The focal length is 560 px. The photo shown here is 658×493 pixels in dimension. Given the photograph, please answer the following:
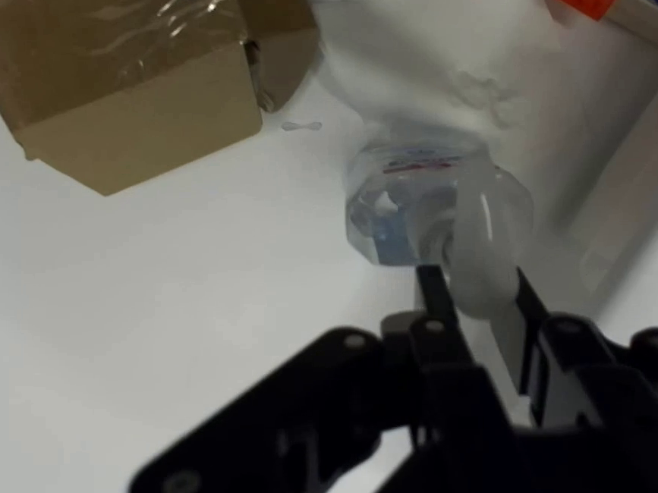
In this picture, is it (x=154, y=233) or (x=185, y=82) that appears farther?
(x=154, y=233)

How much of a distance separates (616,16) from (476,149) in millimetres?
96

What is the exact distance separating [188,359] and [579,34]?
0.957 feet

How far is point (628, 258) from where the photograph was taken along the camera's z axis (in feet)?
0.721

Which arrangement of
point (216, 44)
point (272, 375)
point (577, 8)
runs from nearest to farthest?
point (272, 375) < point (216, 44) < point (577, 8)

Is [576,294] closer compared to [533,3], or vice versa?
[576,294]

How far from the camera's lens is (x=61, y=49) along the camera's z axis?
24.5cm

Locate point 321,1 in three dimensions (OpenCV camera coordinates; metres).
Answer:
(-0.004, -0.127, 0.288)

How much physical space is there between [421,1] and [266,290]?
0.182 metres

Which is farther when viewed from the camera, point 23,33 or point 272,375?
point 23,33

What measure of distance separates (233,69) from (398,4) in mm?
102

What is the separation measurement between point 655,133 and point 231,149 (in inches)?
8.72

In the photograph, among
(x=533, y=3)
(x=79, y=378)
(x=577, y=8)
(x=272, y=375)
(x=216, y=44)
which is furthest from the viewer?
(x=79, y=378)

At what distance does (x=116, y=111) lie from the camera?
0.253 meters

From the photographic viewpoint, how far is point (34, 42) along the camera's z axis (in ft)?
0.803

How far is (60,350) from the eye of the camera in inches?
13.66

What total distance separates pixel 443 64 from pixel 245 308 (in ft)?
0.592

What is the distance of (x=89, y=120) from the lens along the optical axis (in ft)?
0.838

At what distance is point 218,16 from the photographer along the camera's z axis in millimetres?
234

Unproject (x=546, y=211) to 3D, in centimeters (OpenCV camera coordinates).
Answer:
(12.7, -2.0, 31.8)

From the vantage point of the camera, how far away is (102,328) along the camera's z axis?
13.48 inches

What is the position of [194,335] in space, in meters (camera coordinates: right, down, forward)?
(-0.081, 0.054, 0.343)

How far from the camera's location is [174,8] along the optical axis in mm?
235
